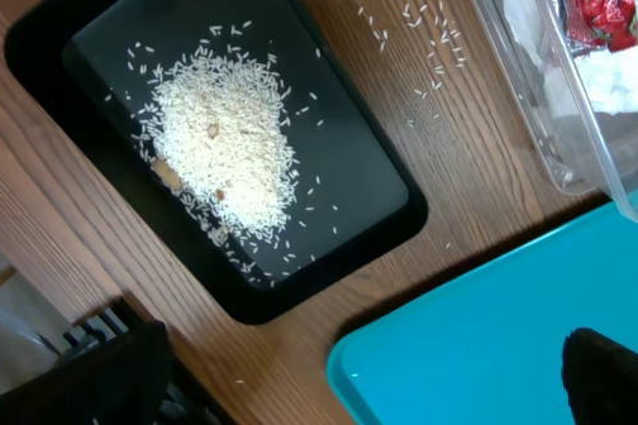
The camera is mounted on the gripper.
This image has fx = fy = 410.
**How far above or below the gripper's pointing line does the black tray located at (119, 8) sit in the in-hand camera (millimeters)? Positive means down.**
-66

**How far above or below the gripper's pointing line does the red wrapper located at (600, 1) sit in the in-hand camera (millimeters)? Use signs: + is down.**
-70

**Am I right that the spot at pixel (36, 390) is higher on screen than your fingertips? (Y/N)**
N.

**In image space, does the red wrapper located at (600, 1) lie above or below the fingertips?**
Above.

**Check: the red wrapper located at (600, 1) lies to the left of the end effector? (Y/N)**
N.

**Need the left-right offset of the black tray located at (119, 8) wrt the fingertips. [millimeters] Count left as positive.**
181

